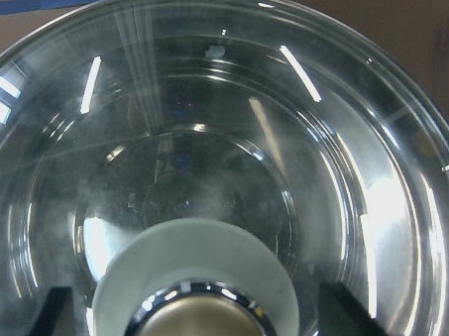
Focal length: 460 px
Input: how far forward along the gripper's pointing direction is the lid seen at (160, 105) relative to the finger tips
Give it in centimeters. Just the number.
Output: 10.4
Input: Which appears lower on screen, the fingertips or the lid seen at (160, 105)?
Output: the fingertips
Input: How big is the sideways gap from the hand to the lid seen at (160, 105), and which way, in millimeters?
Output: left: 12
